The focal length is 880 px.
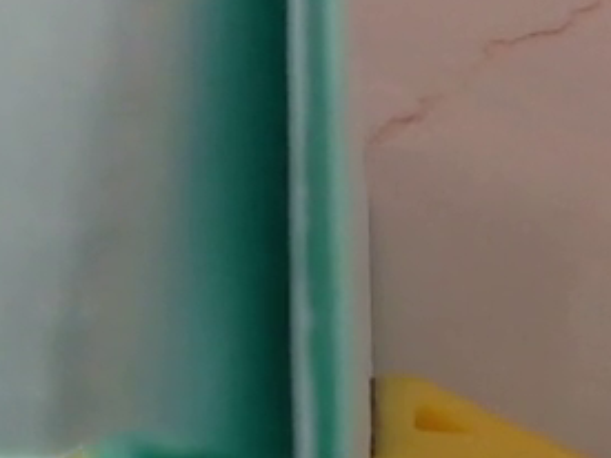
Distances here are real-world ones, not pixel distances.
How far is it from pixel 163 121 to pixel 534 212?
2.27 inches

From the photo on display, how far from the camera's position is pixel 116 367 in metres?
0.134

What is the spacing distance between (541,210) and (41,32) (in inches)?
3.25

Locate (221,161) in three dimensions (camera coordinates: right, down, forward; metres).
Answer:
(-0.013, -0.011, 0.133)

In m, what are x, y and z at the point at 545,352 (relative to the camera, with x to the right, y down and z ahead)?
(0.034, 0.017, 0.125)

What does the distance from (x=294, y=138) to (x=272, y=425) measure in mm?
56

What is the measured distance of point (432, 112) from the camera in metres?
0.130

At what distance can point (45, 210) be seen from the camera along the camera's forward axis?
136 mm

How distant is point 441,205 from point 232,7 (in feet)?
0.147

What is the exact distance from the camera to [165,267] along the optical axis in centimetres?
13.3

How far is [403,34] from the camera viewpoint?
0.131 meters

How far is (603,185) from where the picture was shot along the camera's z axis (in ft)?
0.410

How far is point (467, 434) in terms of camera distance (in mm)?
80

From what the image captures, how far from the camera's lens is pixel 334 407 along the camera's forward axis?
8.6 cm

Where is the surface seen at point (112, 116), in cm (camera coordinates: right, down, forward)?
(-3.0, -1.8, 13.6)

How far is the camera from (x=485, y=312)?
0.417 feet
